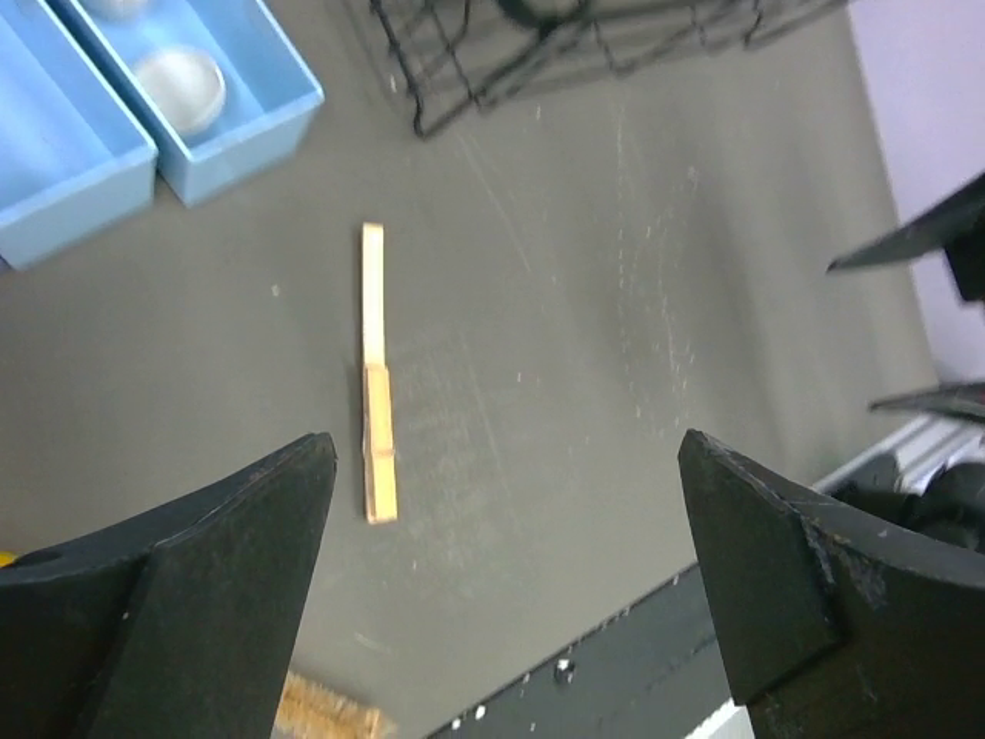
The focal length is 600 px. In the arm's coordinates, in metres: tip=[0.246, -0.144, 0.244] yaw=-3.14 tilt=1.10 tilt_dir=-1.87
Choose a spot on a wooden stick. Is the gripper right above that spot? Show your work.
Wooden stick: pixel (377, 411)
Where the gripper would land: (311, 456)
Offset right in the picture ≈ 0.034 m
Offset up in the picture ≈ 0.026 m
Picture right, in the arm's axes = (cos(yaw), sin(yaw)) = (cos(-3.14), sin(-3.14)) = (-1.000, -0.002)
Picture up, in the arm's axes = (-sin(yaw), cos(yaw)) = (0.002, -1.000)
Move = offset right × picture right + offset up × picture up = 0.034 × (-1.000, -0.002) + 0.026 × (0.002, -1.000) = (-0.034, -0.026) m
New position = tip + move = (0.246, -0.144) + (-0.034, -0.026) = (0.212, -0.170) m
Distance to move = √((-0.034)² + (-0.026)²) = 0.043 m
Lined up (within 0.02 m)? 0.043 ≥ 0.02, so no
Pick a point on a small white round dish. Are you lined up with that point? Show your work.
Small white round dish: pixel (179, 77)
Where the gripper would land: (311, 456)
Offset right in the picture ≈ -0.083 m
Offset up in the picture ≈ 0.200 m
Picture right, in the arm's axes = (cos(yaw), sin(yaw)) = (cos(-3.14), sin(-3.14)) = (-1.000, -0.002)
Picture up, in the arm's axes = (-sin(yaw), cos(yaw)) = (0.002, -1.000)
Move = offset right × picture right + offset up × picture up = -0.083 × (-1.000, -0.002) + 0.200 × (0.002, -1.000) = (0.083, -0.200) m
New position = tip + move = (0.246, -0.144) + (0.083, -0.200) = (0.329, -0.344) m
Distance to move = √(0.083² + (-0.200)²) = 0.217 m
Lined up (within 0.02 m)? 0.217 ≥ 0.02, so no
